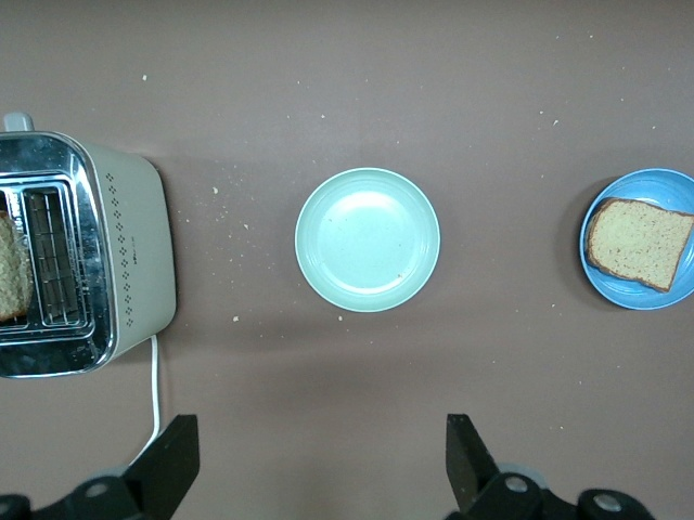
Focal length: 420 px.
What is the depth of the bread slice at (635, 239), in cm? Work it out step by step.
Real size: about 10.7 cm
Endpoints: (623, 278), (648, 203)
Apparent size = sqrt((648 - 623)^2 + (278 - 203)^2) = 79 px
Distance = focal length * real size / apparent size = 420 * 10.7 / 79 = 56.9 cm
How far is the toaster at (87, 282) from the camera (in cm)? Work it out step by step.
Real size: about 23.5 cm
Endpoints: (87, 142), (87, 371)
Apparent size = 371 - 142 = 229 px
Distance = focal length * real size / apparent size = 420 * 23.5 / 229 = 43.1 cm
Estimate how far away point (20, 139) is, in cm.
39.9
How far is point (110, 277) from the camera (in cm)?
42.5
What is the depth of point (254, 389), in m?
0.620
